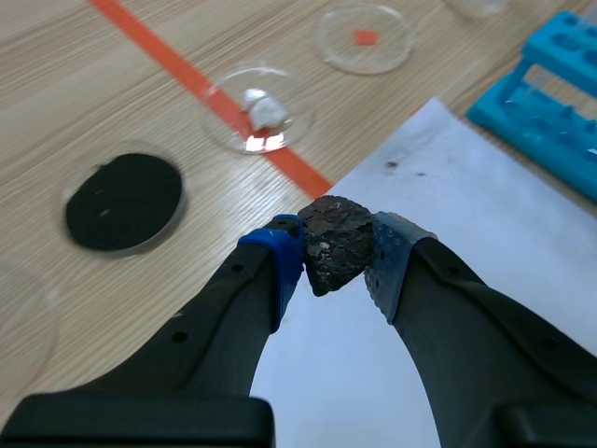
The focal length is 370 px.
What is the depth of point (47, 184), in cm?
26.1
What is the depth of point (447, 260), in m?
0.10
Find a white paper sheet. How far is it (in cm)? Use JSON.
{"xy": [339, 380], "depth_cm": 20.8}
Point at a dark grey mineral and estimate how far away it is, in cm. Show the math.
Pixel: (339, 226)
Endpoints: (332, 196), (344, 284)
Apparent size = sqrt((344 - 332)^2 + (284 - 196)^2) = 89 px
True size ≈ 3.6 cm
Depth = focal length * true size / apparent size = 370 * 3.6 / 89 = 15.0 cm
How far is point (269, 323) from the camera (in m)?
0.12
